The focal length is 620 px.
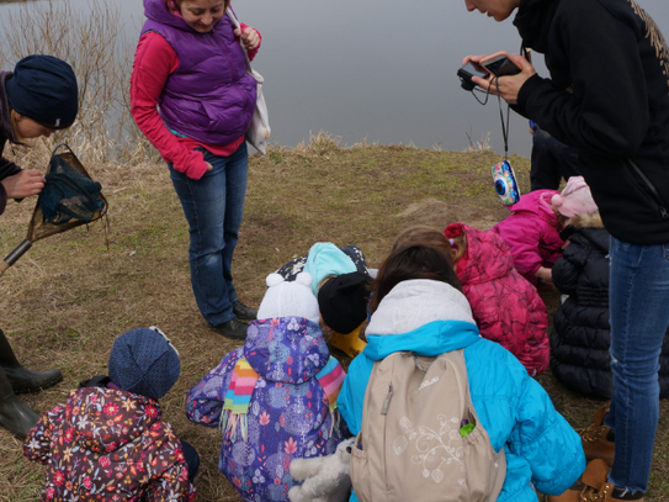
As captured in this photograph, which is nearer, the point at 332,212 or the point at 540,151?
the point at 540,151

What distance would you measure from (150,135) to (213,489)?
1405 millimetres

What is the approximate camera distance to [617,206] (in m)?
1.65

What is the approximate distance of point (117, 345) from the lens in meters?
1.86

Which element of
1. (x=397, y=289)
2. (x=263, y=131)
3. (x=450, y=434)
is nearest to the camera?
(x=450, y=434)

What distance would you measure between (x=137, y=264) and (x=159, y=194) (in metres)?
1.21

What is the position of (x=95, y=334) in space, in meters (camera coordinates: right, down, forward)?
(-1.24, 0.44, 3.13)

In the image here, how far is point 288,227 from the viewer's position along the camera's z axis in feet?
14.1

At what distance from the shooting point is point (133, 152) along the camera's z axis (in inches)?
254

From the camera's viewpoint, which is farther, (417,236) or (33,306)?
(33,306)

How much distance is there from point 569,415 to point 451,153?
3601 mm

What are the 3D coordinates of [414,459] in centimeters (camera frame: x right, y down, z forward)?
(18, 47, 144)

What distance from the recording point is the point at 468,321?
5.49 feet

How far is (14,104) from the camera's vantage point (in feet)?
6.40

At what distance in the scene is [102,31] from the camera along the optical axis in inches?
258

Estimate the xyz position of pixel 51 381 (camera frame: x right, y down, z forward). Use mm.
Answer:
(-1287, 594, 2733)

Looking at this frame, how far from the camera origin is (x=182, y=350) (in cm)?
300

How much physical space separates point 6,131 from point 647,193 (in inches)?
76.3

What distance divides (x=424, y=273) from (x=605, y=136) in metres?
0.64

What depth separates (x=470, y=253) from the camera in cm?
239

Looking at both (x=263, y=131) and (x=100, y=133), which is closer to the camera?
(x=263, y=131)

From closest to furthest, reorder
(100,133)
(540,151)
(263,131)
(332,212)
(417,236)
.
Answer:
(417,236), (263,131), (540,151), (332,212), (100,133)

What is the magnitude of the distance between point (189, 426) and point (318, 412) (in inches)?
33.6
